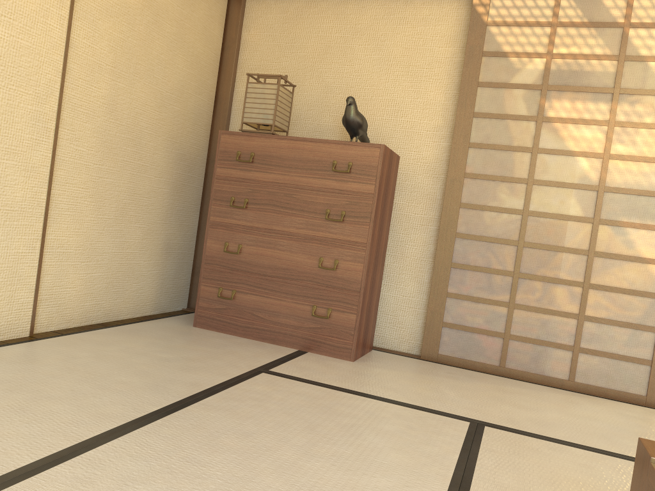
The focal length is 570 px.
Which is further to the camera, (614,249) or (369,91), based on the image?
(369,91)

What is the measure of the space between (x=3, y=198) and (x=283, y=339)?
5.14 ft

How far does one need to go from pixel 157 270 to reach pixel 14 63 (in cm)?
155

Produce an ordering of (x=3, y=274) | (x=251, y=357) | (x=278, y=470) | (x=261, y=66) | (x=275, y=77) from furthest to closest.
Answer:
(x=261, y=66) → (x=275, y=77) → (x=251, y=357) → (x=3, y=274) → (x=278, y=470)

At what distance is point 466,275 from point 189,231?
1887 mm

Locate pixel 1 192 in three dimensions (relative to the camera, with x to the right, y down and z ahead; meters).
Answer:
(-1.42, -0.23, 2.47)

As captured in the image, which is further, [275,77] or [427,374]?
[275,77]

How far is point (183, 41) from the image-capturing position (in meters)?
3.56

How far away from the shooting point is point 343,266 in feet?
10.2

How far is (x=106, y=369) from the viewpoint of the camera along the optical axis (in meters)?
2.33

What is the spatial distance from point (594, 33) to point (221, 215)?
92.5 inches

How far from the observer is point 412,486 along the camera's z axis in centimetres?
164

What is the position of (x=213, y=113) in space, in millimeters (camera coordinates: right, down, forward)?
(-802, -933, 4006)

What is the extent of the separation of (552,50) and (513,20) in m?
0.29

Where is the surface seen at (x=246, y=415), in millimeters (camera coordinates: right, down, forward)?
(-290, 608, 2032)

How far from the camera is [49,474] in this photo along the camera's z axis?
4.64 feet

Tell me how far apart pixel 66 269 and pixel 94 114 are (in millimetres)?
814

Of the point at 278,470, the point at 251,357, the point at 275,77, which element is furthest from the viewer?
the point at 275,77

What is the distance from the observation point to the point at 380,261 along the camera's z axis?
131 inches

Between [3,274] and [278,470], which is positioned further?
[3,274]

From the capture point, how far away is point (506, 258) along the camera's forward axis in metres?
3.29

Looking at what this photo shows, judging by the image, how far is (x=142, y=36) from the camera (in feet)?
10.5

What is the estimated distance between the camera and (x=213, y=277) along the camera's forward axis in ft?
11.1
